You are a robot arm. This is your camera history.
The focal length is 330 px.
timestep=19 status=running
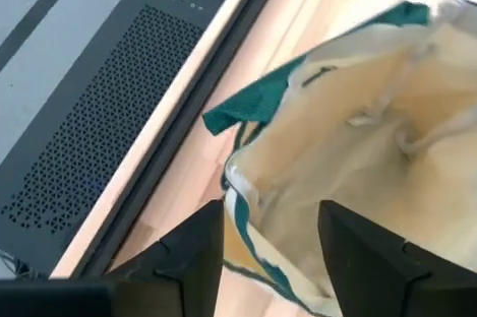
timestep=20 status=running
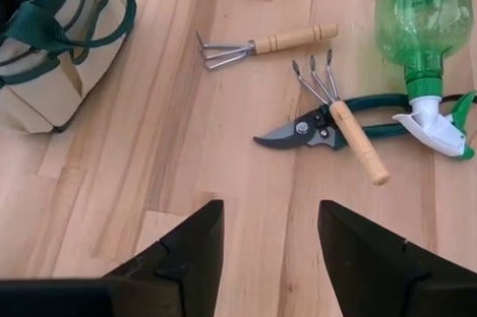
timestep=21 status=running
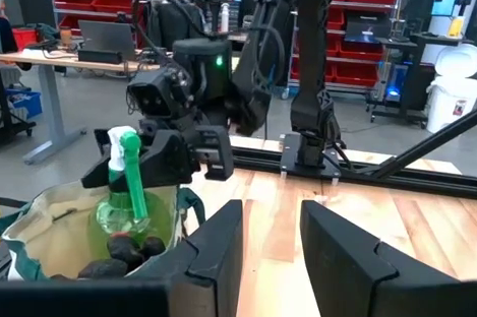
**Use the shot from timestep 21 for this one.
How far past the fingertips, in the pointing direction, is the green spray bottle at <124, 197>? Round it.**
18 centimeters

